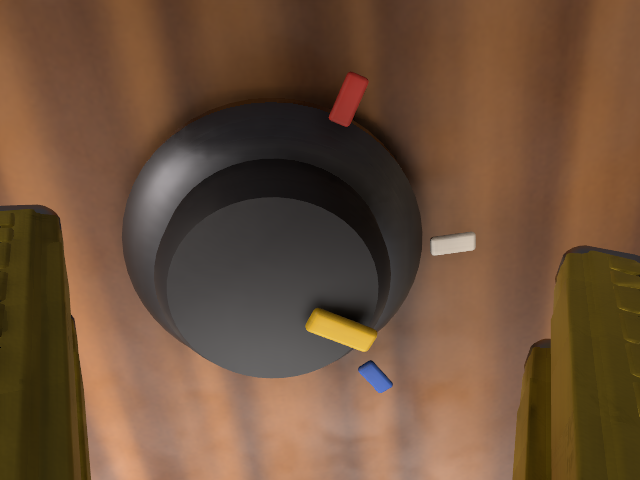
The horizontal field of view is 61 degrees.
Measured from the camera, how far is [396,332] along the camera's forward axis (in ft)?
0.85

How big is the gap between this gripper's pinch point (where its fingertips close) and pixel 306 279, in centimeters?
4.5

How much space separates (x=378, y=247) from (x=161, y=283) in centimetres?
7.9

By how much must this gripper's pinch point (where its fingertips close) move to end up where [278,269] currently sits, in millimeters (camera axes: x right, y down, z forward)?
(-12, -5, 43)

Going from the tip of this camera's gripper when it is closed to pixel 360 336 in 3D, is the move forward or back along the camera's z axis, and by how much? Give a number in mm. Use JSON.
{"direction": "forward", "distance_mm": 52}

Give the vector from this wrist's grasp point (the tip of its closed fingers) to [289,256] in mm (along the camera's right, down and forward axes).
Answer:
(-8, -9, 41)

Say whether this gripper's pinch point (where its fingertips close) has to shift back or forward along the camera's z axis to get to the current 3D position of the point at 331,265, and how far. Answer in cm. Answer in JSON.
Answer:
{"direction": "forward", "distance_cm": 4.5}

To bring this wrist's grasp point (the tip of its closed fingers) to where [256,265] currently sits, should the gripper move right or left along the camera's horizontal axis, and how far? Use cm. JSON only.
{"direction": "left", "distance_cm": 2.0}

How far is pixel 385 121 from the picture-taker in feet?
0.70

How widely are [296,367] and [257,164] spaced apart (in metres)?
0.08

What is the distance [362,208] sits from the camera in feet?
0.64

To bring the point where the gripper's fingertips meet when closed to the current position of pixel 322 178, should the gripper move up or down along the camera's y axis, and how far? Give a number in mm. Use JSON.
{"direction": "up", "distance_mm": 36}

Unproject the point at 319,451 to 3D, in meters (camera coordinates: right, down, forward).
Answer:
(0.000, 0.112, 0.291)

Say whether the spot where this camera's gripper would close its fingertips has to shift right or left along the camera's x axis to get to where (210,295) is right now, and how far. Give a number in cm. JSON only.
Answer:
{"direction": "left", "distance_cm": 3.7}

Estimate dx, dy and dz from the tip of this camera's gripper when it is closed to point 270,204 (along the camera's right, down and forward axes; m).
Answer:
(-0.014, -0.027, 0.036)

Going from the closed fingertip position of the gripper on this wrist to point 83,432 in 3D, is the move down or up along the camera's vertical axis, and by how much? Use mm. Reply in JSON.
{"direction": "down", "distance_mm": 24}

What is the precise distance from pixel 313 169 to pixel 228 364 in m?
0.08

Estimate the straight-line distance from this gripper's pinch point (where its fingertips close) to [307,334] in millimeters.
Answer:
59

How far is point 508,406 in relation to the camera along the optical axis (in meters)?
0.28

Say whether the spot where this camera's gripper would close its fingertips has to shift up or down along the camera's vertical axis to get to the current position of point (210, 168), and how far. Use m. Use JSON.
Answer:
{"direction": "up", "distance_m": 0.041}
